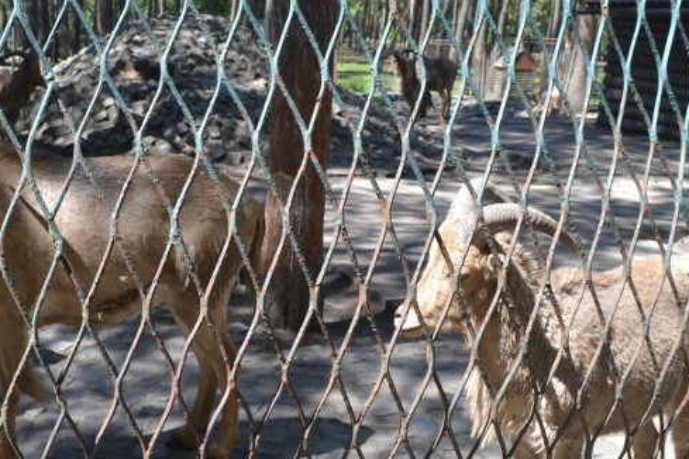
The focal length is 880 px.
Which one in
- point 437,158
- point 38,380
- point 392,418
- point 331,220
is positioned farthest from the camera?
point 437,158

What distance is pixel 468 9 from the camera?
30.9 metres

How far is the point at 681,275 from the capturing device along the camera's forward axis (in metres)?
4.33

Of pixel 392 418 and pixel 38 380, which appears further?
pixel 392 418

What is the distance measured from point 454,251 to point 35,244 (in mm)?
2195

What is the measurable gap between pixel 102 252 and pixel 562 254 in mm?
5062

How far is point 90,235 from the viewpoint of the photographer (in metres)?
4.55

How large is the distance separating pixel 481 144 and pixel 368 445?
12.8 metres

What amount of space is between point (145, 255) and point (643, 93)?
18.8 meters

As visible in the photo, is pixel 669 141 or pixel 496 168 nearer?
pixel 496 168

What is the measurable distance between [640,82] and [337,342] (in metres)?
17.2

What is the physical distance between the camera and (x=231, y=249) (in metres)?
4.77

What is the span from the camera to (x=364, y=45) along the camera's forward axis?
2928 millimetres

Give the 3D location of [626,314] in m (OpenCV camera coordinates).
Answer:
(1.23, 0.37, 3.95)

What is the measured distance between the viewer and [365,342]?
6.52 metres

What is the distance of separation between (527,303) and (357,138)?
1.43 metres

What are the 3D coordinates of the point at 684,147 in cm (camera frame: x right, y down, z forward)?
(105, -26, 281)

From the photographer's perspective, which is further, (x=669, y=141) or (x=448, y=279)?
(x=669, y=141)

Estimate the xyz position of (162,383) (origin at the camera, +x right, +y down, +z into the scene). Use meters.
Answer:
(-1.17, 0.99, 5.64)

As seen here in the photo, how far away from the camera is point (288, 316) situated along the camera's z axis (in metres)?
6.50

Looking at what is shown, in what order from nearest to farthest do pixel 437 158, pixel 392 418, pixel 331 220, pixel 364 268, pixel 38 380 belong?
pixel 38 380, pixel 392 418, pixel 364 268, pixel 331 220, pixel 437 158

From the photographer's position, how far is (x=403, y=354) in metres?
6.29

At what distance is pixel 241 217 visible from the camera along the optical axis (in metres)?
4.88
